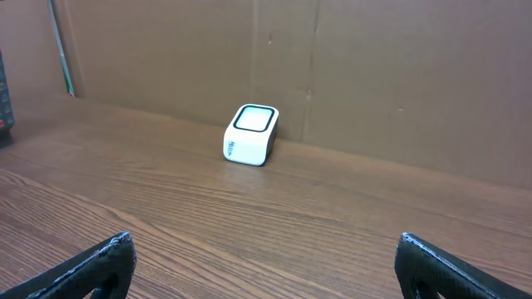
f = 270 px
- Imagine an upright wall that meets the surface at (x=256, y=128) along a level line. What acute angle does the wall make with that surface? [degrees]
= 72
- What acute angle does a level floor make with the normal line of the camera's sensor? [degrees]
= 25
